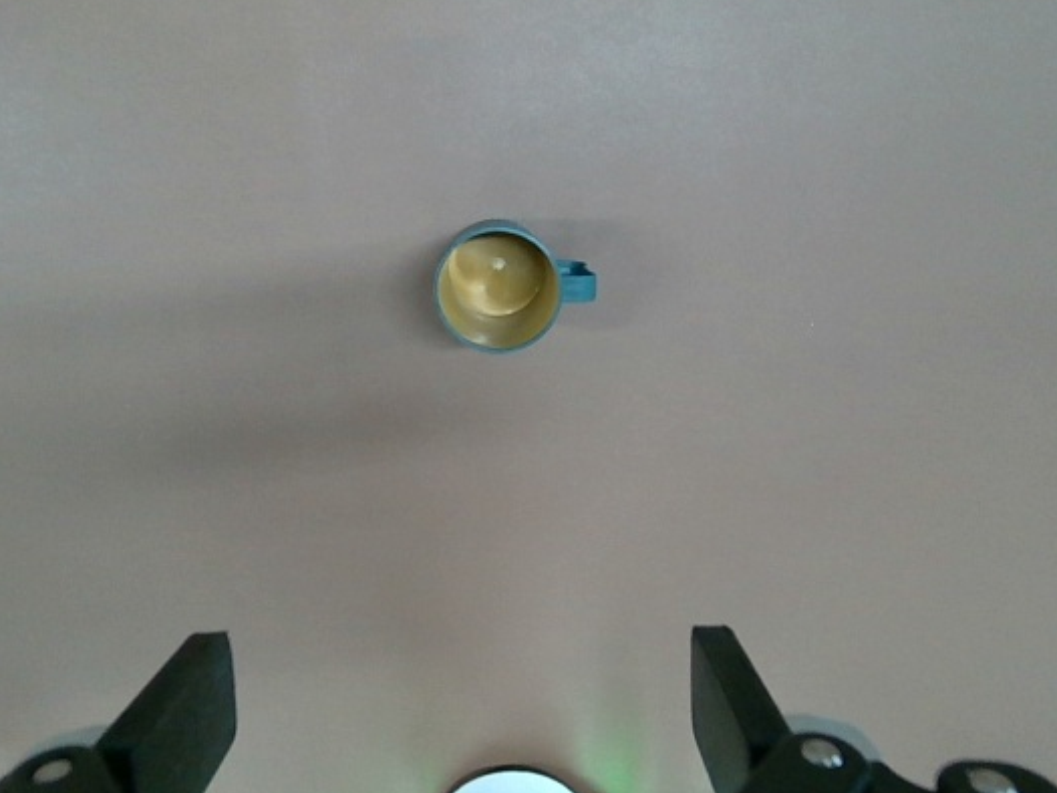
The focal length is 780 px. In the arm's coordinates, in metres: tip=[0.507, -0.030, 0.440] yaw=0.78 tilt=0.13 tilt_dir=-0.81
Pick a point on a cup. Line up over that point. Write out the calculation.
Cup: pixel (502, 286)
Going straight down, the gripper lands at: (495, 296)
Gap right in the image ≈ 0.006 m
Gap up in the image ≈ 0.007 m
Image right, in the arm's axes = (cos(yaw), sin(yaw)) = (cos(0.78), sin(0.78)) = (0.711, 0.703)
Image up, in the arm's axes = (-sin(yaw), cos(yaw)) = (-0.703, 0.711)
Move = gap right * image right + gap up * image up = 0.006 * (0.711, 0.703) + 0.007 * (-0.703, 0.711) = (-0.001, 0.009) m
Goal = tip + move = (0.507, -0.030) + (-0.001, 0.009) = (0.506, -0.021) m
Length of the move = sqrt((-0.001)^2 + 0.009^2) = 0.009 m
Already lined up (within 0.02 m)? 0.009 < 0.02, so yes
